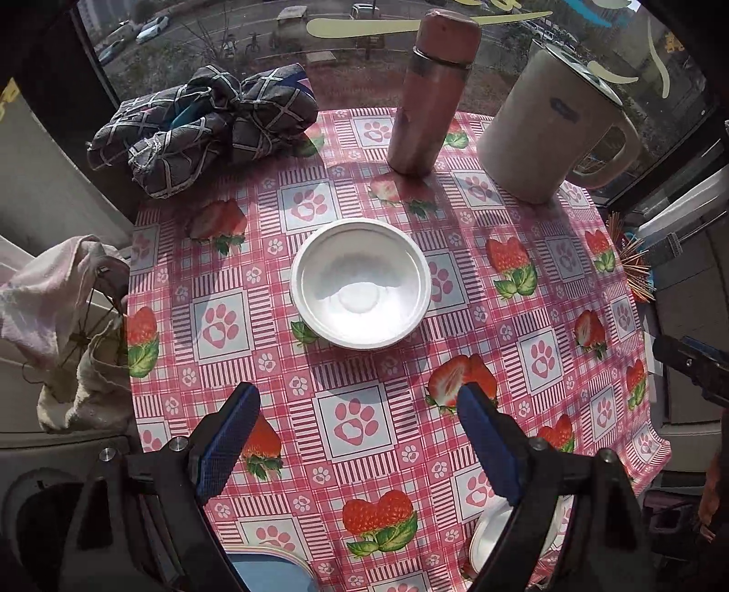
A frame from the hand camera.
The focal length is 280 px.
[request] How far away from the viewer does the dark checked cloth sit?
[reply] around 21.2 centimeters
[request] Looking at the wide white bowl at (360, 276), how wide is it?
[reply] around 13.8 centimeters
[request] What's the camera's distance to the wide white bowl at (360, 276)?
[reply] around 31.1 centimeters
